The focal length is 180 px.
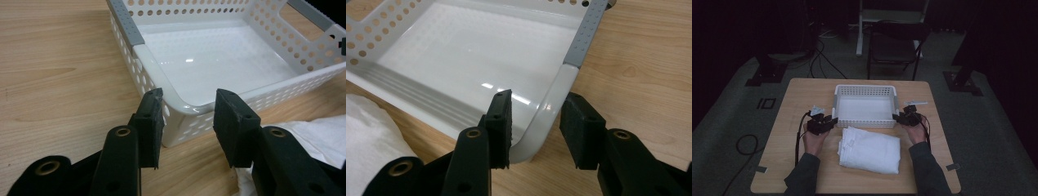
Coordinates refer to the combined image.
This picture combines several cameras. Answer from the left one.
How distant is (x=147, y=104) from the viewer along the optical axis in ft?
0.287

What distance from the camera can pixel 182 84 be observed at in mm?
228

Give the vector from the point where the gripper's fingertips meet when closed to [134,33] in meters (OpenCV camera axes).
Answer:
(-0.044, -0.064, 0.042)

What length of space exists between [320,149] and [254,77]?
12.2 centimetres

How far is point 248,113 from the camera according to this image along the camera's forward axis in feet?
0.252

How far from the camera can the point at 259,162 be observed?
0.230 feet

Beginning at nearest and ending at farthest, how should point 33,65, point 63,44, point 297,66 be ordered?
1. point 33,65
2. point 63,44
3. point 297,66

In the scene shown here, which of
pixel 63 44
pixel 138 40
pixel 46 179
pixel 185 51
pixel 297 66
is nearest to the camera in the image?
pixel 46 179

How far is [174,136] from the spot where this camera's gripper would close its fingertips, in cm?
4.3

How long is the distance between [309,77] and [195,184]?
0.158 m

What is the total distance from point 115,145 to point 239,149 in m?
0.052

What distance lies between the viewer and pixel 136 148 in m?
0.063

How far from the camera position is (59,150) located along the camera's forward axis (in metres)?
0.151

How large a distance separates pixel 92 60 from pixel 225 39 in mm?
217

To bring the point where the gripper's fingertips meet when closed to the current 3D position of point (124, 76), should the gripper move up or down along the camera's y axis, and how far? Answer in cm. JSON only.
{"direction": "up", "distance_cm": 3.4}

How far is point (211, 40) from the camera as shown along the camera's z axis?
29.7 centimetres

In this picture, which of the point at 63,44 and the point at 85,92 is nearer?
the point at 85,92

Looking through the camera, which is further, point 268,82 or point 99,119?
point 268,82

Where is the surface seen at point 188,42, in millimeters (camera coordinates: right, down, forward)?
(24, -89, 280)

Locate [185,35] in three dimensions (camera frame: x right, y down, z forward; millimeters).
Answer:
(19, -102, 287)

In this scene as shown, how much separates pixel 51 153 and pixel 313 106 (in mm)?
337

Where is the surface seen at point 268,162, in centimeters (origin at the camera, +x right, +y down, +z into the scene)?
(3.3, 2.2, 6.0)

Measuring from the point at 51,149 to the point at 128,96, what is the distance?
86 millimetres

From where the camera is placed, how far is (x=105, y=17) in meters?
0.270

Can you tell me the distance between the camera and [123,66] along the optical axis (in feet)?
0.725

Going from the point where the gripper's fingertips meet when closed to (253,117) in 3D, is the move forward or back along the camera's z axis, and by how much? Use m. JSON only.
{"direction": "back", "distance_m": 0.040}
